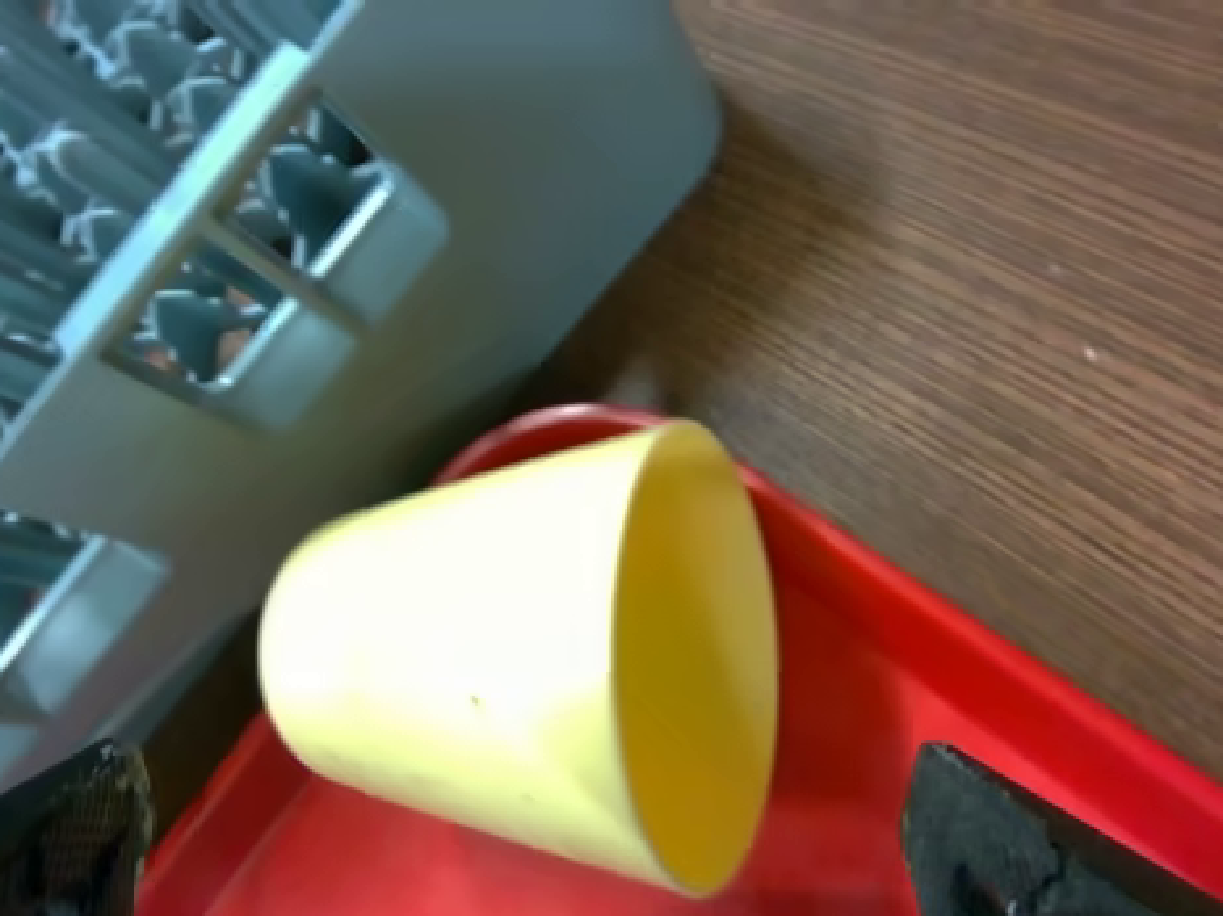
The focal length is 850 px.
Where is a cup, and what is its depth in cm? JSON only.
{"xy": [520, 688], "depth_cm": 12.4}
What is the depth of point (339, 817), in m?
0.212
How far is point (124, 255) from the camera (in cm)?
14.5
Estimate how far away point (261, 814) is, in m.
0.218
